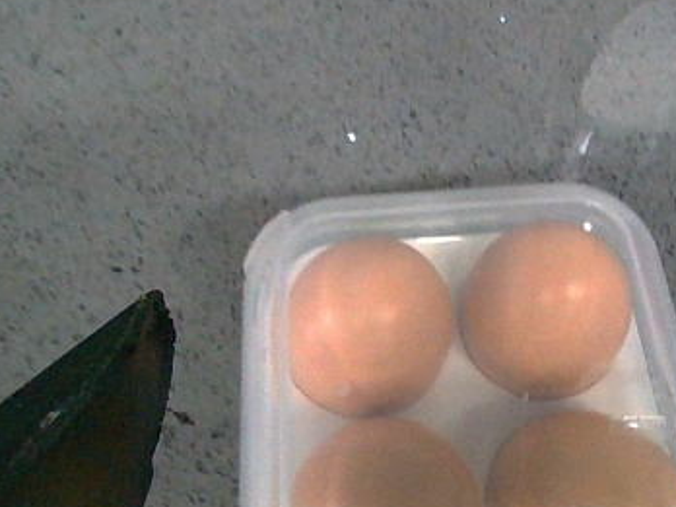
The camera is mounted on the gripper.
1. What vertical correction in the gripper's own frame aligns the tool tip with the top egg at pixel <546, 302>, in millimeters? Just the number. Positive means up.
-45
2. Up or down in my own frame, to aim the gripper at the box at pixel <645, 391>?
down
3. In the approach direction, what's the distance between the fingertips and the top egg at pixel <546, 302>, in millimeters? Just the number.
57
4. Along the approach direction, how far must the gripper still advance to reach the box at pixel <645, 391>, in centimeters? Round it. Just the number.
5
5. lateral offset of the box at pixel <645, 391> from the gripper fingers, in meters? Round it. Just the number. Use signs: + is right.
+0.04
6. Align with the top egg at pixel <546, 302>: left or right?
right
